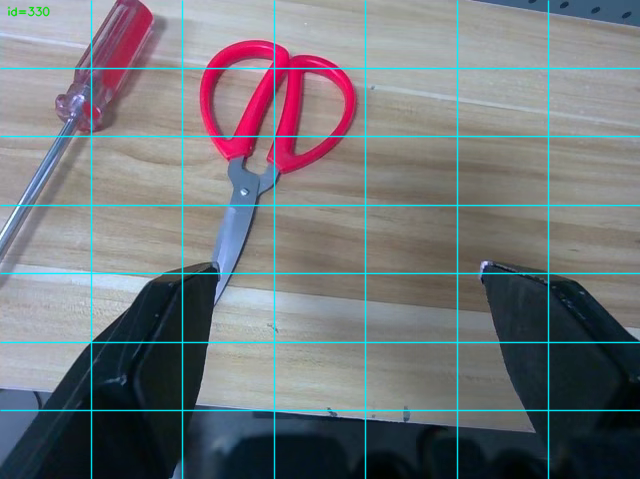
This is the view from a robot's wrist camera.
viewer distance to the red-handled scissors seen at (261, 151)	21 cm
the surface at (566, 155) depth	23 cm
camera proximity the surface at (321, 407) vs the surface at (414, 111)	the surface at (321, 407)
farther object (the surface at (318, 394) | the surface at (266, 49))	the surface at (266, 49)
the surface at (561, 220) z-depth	21 cm
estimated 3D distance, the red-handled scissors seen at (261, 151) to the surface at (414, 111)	9 cm
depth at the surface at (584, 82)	26 cm
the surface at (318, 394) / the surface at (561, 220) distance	16 cm
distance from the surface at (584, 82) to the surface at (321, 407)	26 cm
